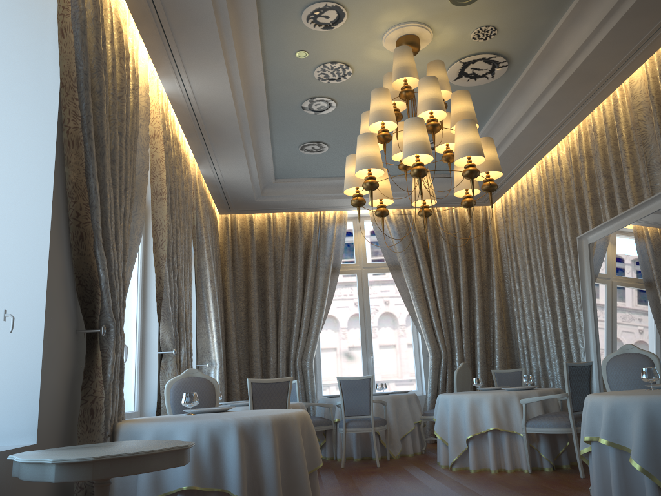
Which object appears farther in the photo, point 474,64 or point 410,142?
point 474,64

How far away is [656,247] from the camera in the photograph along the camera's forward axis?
5609 millimetres

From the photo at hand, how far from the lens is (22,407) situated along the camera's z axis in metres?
3.24

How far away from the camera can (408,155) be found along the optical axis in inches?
183

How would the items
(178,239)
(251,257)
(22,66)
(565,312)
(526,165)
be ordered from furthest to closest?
(251,257), (526,165), (565,312), (178,239), (22,66)

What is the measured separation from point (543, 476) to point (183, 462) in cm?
442

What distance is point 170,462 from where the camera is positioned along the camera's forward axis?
2607 mm

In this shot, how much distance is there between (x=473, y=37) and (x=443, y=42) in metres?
0.29

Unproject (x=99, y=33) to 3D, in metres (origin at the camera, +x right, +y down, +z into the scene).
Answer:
(-1.64, -1.52, 4.07)

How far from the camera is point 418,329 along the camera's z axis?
1006 cm

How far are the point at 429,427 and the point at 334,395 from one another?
2.03 metres

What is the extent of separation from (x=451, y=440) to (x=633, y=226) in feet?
10.0

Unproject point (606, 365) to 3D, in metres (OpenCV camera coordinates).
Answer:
(2.57, 1.10, 5.34)

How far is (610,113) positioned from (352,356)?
11.1 meters

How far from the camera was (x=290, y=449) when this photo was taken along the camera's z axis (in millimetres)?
3823

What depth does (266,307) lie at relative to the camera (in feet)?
32.2

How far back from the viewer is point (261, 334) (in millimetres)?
9912

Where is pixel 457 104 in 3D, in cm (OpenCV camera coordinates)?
(117, -131, 523)

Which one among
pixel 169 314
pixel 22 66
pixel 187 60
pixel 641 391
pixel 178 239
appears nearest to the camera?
pixel 22 66

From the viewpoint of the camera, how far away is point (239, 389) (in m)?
9.42

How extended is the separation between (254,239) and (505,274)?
455 centimetres

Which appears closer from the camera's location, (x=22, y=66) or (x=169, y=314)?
(x=22, y=66)

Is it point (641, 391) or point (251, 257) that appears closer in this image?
point (641, 391)
